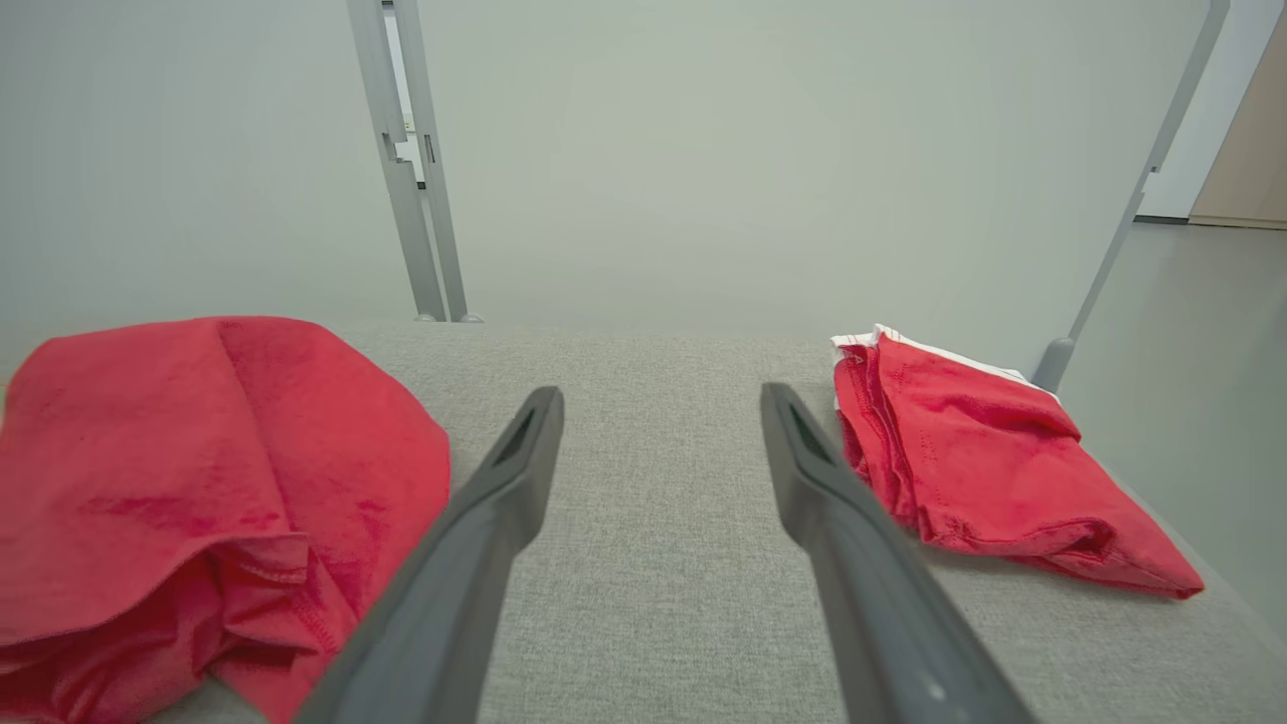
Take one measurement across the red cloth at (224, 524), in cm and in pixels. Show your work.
Real span ≈ 15.4 cm
Endpoints: (224, 319), (224, 681)
Apparent span = 681 - 319 = 362 px
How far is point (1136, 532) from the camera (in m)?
0.22
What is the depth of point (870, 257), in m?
0.72
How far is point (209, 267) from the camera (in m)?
0.76
